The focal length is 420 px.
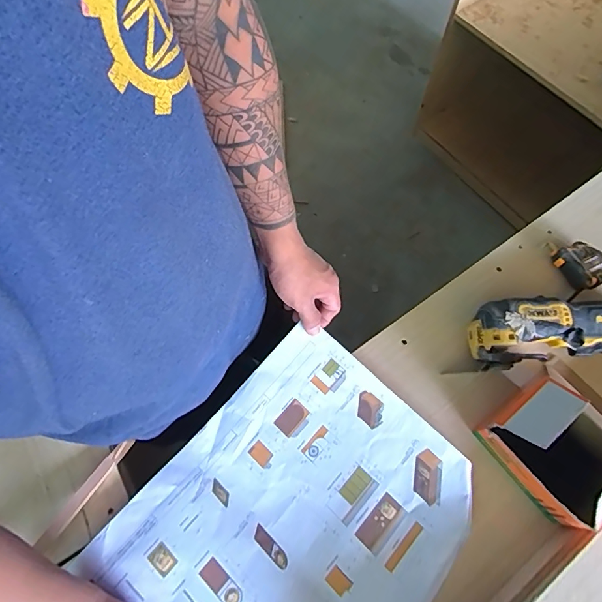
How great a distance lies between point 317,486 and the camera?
52.2 centimetres

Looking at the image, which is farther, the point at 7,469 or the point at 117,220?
the point at 7,469

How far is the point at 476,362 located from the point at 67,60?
0.561 metres

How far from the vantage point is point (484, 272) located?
2.075 feet

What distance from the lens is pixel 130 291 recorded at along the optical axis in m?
0.275

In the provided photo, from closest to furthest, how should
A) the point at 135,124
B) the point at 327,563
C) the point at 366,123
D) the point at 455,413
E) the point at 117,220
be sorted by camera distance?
1. the point at 135,124
2. the point at 117,220
3. the point at 327,563
4. the point at 455,413
5. the point at 366,123

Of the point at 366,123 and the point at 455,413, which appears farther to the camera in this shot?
the point at 366,123

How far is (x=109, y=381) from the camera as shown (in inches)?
12.65

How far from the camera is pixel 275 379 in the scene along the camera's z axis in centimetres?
55.3

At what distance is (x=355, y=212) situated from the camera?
1545mm

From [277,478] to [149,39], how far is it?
1.554 ft

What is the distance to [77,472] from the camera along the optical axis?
0.540 meters

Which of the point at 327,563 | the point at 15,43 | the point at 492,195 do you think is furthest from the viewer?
the point at 492,195

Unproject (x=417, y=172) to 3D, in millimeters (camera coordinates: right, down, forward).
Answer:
(452, -501, 1582)

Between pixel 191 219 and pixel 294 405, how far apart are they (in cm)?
32.5

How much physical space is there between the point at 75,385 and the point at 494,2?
4.921 feet

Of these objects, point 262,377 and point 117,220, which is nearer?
point 117,220

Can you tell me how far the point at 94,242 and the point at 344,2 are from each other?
7.055 feet

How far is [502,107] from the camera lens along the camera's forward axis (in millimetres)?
1521

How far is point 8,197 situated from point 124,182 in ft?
0.176

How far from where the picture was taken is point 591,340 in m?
0.544

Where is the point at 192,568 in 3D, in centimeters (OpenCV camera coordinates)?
(-11.9, 29.0, 49.2)

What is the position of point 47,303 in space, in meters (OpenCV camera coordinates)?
(-0.148, 0.000, 0.249)
